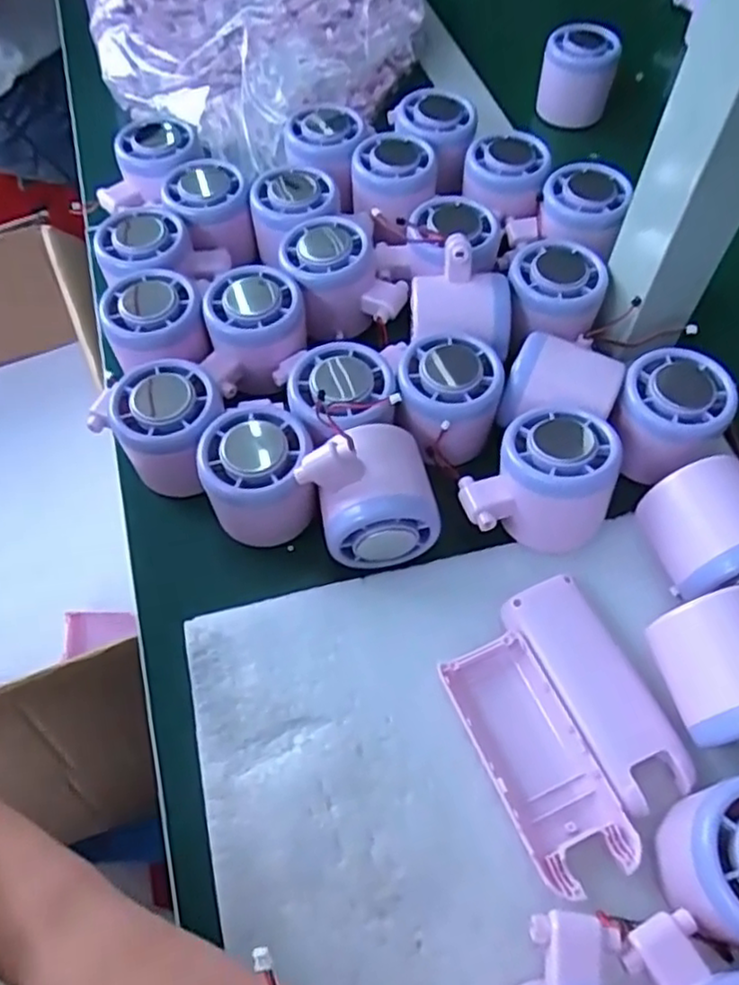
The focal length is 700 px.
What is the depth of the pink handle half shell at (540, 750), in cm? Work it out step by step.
Opposite edges: (458, 657), (584, 898)
Actual size ≈ 11.9 cm
Size in pixels = sqrt((584 - 458)^2 + (898 - 657)^2) = 272 px
Distance from the camera = focal length * actual size / size in pixels = 700 * 11.9 / 272 = 30.6 cm
